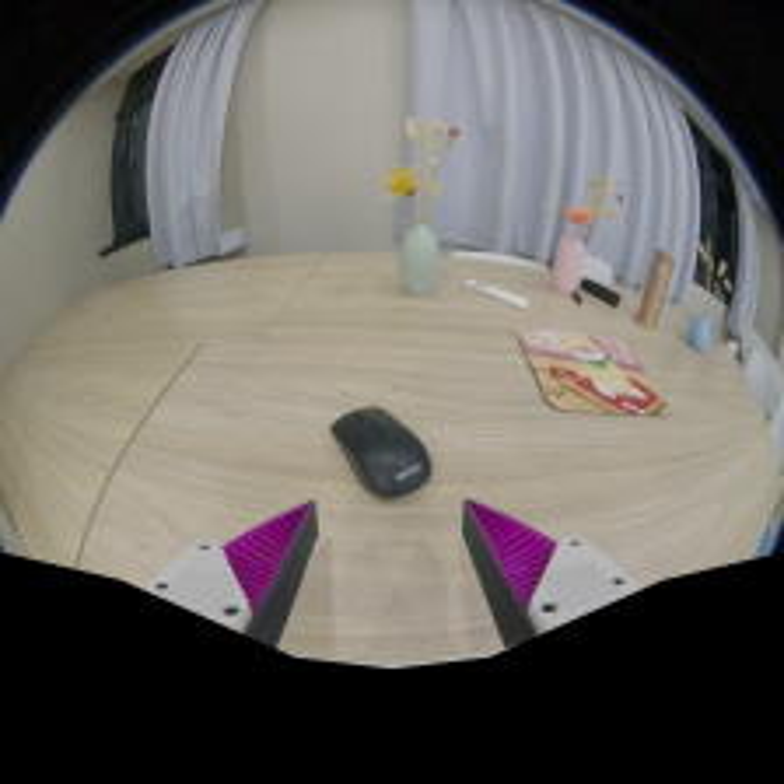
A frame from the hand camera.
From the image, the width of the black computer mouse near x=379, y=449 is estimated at 6 centimeters.
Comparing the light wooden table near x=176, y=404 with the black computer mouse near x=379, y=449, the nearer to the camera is the black computer mouse.
